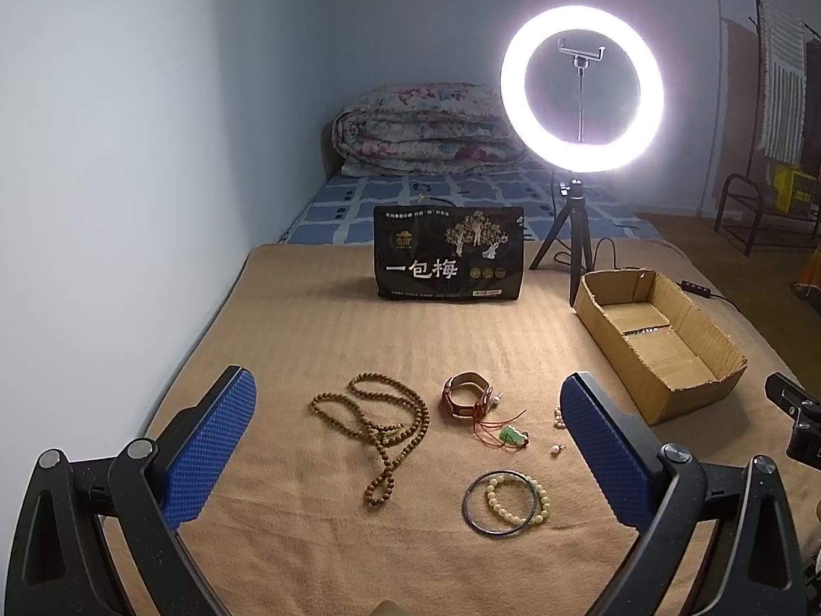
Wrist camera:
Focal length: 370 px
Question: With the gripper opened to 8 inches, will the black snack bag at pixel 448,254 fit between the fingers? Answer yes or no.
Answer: Yes

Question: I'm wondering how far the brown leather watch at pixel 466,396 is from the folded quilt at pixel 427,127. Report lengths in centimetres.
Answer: About 104 centimetres

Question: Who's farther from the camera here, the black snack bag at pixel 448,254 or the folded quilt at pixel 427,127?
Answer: The folded quilt

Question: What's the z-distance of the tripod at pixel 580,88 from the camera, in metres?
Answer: About 0.46 metres

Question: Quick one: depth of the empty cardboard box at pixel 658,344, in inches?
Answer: About 18 inches

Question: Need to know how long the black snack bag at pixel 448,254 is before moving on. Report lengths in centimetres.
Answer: About 24 centimetres

